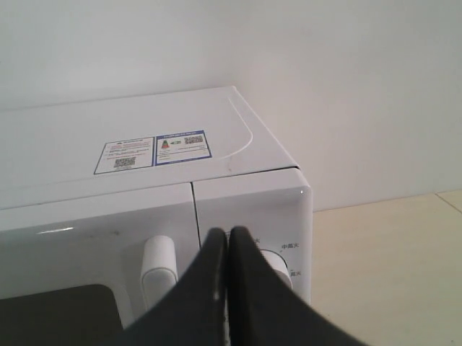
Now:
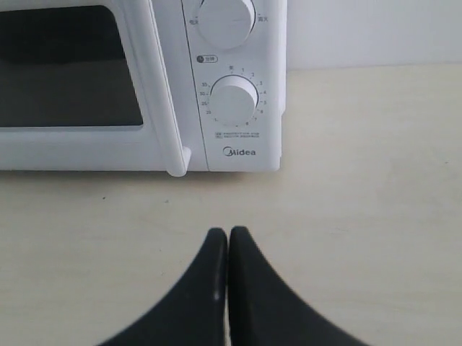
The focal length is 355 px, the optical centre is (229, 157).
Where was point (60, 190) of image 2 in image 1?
out of view
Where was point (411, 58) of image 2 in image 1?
[358, 201]
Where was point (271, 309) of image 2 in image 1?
on the gripper
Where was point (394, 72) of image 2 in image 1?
[349, 218]
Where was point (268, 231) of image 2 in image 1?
out of view
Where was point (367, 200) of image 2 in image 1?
out of view
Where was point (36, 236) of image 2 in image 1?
out of view
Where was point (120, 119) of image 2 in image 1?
out of view
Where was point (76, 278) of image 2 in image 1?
out of view
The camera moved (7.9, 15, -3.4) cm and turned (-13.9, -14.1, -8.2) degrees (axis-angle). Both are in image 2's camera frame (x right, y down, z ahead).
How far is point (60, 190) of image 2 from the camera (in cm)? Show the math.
In image 1: out of view, so can't triangulate
Depth ≈ 44.1 cm
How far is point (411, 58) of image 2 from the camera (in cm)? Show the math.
In image 1: (358, 201)
Lens distortion: small
With the camera's turn undone = (358, 201) rotated by (13.9, 14.1, 8.2) degrees = (465, 141)
Shift in y = 141 − 58 = 83 px
Pixels from centre = 141 − 157 = -16 px
Depth = (focal length × move down − pixels from centre × move ahead) / shift = (355 × 15 − (-16) × (-3.4)) / 83 = (5325 − 54.4) / 83 = 5270.6 / 83 = 63.5 cm
